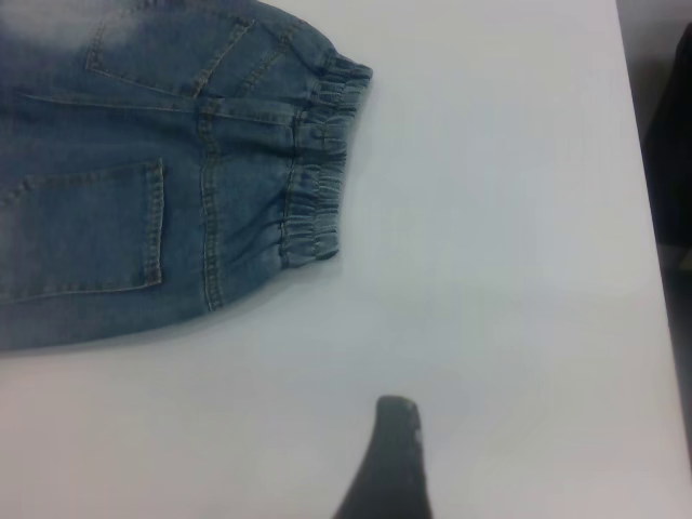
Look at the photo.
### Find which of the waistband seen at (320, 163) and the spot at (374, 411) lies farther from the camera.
waistband seen at (320, 163)

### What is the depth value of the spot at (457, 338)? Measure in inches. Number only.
17.7

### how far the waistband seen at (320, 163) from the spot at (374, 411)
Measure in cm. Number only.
19.9

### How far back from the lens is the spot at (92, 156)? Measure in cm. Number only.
52.7

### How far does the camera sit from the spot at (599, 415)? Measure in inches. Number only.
16.6

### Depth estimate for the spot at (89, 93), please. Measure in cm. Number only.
54.1

